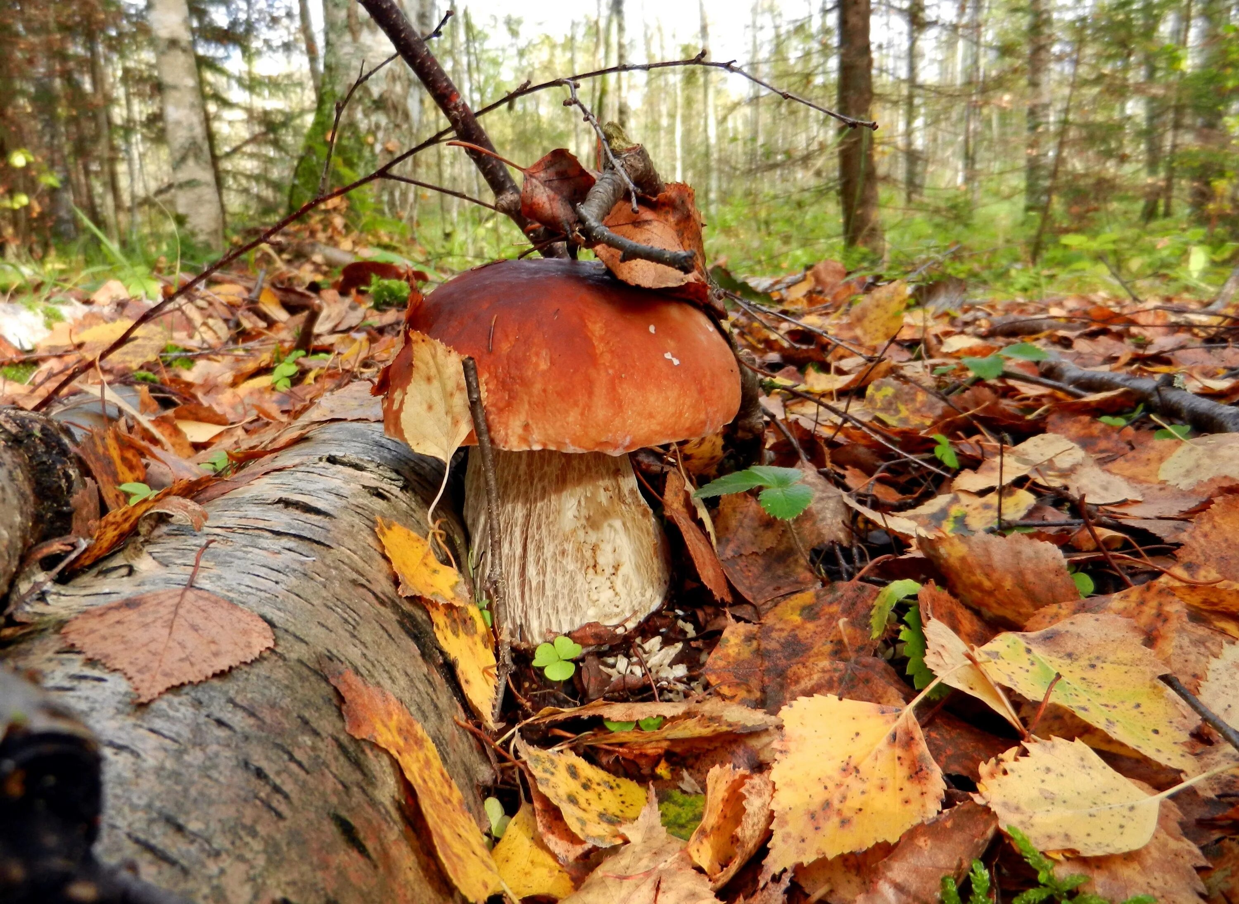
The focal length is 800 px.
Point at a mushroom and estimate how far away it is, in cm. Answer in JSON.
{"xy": [579, 426], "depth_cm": 22.1}
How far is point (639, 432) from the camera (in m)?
0.224
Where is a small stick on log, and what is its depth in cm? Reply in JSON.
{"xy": [492, 534], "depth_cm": 23.8}
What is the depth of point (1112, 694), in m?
0.183
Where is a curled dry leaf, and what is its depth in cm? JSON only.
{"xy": [425, 783], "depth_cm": 16.2}
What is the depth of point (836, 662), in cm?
22.1
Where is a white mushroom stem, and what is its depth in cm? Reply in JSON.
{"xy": [569, 541], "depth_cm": 26.7}
